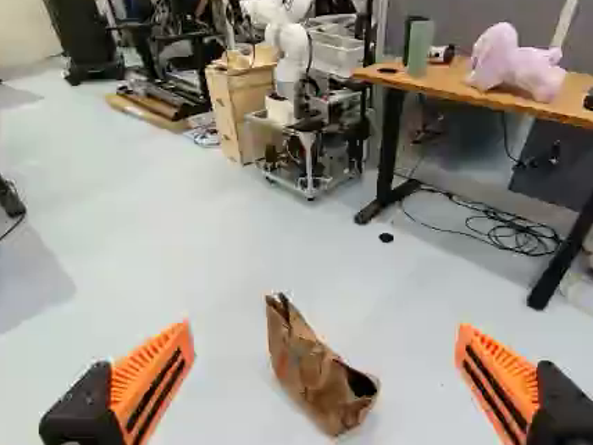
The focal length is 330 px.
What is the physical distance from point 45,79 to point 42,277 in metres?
4.243

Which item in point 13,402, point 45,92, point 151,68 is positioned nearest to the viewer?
point 13,402

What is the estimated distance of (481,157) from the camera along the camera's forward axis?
5.803 ft

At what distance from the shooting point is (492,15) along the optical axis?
1.526 m

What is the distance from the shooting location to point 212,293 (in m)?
1.389

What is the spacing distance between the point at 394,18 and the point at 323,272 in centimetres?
146.8

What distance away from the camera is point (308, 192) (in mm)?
1845

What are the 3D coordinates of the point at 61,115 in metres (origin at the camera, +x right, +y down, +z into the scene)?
(-2.186, -0.978, 3.426)

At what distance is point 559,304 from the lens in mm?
1211

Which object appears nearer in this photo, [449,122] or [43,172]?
[449,122]

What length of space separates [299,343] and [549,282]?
110.5 cm

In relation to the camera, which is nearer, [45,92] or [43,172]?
[43,172]

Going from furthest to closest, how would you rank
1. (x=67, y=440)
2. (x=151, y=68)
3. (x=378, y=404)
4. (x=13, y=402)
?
(x=151, y=68) > (x=13, y=402) > (x=378, y=404) > (x=67, y=440)

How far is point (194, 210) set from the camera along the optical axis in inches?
75.79

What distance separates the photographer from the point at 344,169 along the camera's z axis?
2022 mm

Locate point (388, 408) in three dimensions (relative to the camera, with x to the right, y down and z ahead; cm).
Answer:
(27.9, 56.9, 93.8)

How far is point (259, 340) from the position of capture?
3.872 ft

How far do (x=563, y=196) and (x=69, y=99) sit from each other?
454.1 cm

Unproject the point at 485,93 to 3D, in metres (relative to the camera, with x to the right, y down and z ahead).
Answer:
(0.639, -0.434, 1.113)

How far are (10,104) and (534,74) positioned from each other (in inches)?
184.80

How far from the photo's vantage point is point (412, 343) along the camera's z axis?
1120mm

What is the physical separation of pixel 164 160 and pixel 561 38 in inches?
92.05

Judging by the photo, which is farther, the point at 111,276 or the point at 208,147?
the point at 208,147
